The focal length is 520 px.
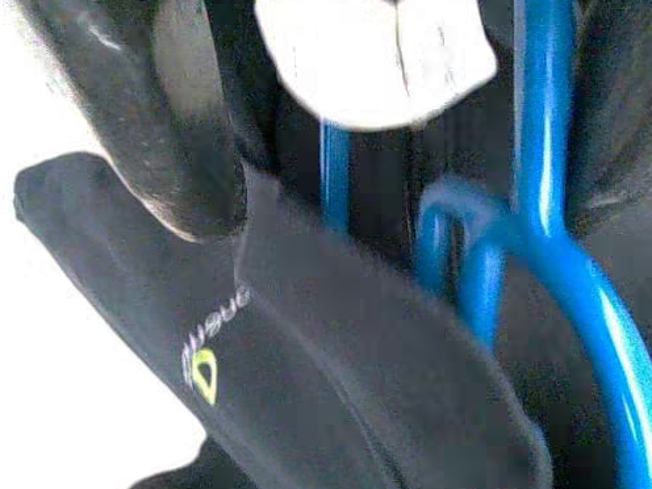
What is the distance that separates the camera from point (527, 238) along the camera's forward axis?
86 mm

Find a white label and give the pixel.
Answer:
[373, 53]

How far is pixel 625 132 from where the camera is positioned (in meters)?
0.067

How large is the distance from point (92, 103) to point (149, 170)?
11 mm

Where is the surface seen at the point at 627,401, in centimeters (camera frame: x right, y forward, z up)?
(4.9, 7.9, -2.5)

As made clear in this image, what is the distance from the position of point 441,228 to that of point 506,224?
0.86 inches

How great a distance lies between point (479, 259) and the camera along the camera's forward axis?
9.6 centimetres

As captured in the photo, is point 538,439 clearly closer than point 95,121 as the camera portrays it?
No

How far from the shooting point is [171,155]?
6.9 centimetres

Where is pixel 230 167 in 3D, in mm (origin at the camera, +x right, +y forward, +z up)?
(-17, 93, 14)

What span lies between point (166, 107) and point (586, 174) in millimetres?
60

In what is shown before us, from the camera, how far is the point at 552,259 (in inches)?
3.27

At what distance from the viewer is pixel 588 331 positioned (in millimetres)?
81

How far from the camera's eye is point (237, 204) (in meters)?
0.102

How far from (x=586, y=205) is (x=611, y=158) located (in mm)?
10

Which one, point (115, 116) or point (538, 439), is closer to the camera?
point (115, 116)

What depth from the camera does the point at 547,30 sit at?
7.9 cm
